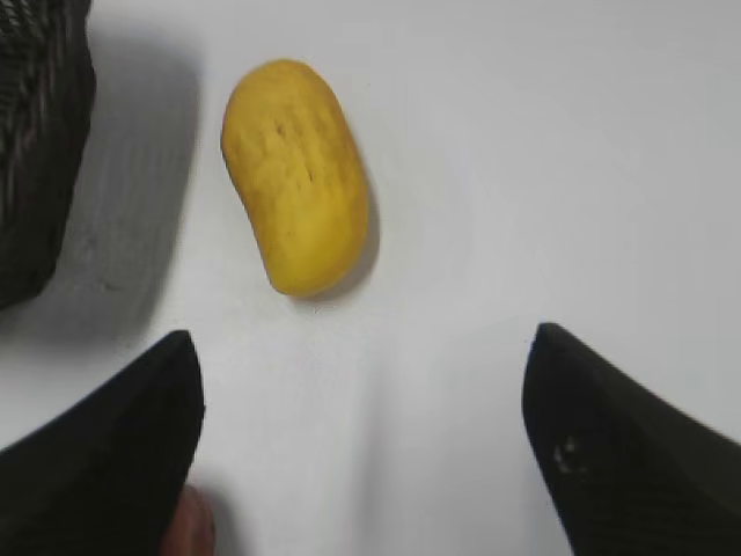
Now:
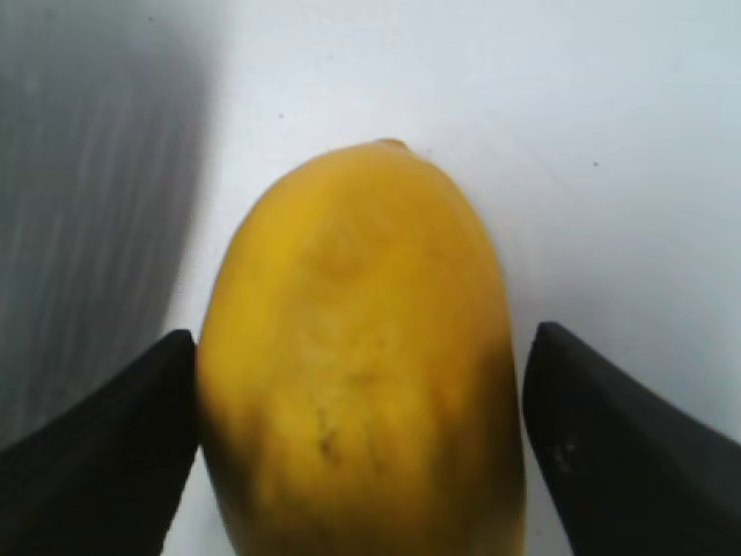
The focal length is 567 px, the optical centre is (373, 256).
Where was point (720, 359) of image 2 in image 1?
[461, 104]
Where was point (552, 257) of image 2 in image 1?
[382, 72]
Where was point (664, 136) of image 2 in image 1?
[417, 18]
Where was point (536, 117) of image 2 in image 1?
[364, 16]
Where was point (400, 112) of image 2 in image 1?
[305, 21]
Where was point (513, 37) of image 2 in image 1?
out of view
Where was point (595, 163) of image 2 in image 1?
[392, 32]
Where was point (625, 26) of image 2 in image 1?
out of view
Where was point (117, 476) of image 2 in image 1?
on the gripper
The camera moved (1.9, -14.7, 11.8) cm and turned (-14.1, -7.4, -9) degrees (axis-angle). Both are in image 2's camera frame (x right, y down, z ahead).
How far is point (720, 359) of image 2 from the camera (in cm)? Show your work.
Match in image 1: (461, 104)
Lens distortion: small
Without the rotation = (461, 104) rotated by (14.1, 7.4, 9) degrees = (590, -43)
Disparity in y = -43 - 359 = -402 px
Pixels from centre = -43 - 256 = -299 px
Depth = (focal length * move down - pixels from centre * move ahead) / disparity = (567 * (-14.7) - (-299) * 11.8) / (-402) = (-8334.9 - (-3528.2)) / (-402) = -4806.7 / (-402) = 12.0 cm
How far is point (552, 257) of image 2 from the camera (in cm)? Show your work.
Match in image 1: (382, 72)
Lens distortion: small
Without the rotation = (382, 72) rotated by (14.1, 7.4, 9) degrees = (506, -93)
Disparity in y = -93 - 257 = -350 px
Pixels from centre = -93 - 256 = -349 px
Depth = (focal length * move down - pixels from centre * move ahead) / disparity = (567 * (-14.7) - (-349) * 11.8) / (-350) = (-8334.9 - (-4118.2)) / (-350) = -4216.7 / (-350) = 12.0 cm
